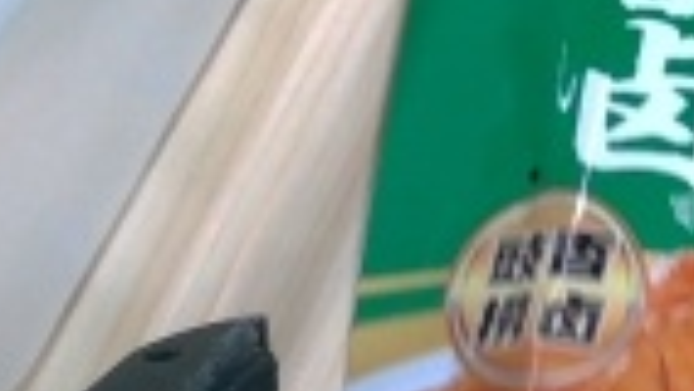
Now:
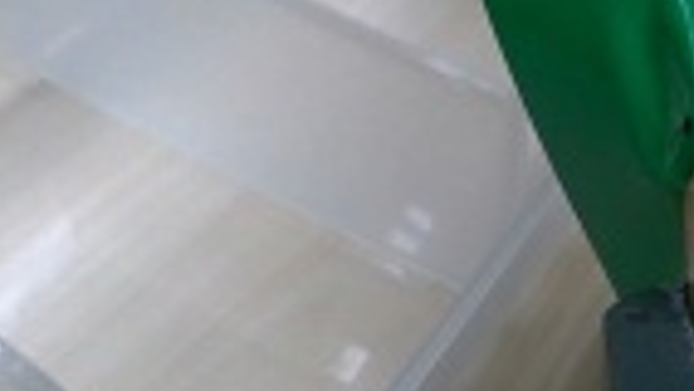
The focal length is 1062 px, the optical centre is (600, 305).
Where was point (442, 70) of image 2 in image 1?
out of view
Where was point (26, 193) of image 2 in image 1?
out of view
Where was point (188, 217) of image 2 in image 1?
out of view
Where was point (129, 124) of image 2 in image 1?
out of view
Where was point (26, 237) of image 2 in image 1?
out of view
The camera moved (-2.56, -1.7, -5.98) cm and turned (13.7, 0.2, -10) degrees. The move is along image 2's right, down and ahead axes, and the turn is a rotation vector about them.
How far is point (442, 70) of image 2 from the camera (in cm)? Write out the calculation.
Match in image 1: out of view, so can't triangulate
Estimated depth ≈ 17.9 cm
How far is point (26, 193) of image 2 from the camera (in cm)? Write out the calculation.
Match in image 1: out of view, so can't triangulate
Estimated depth ≈ 22.1 cm
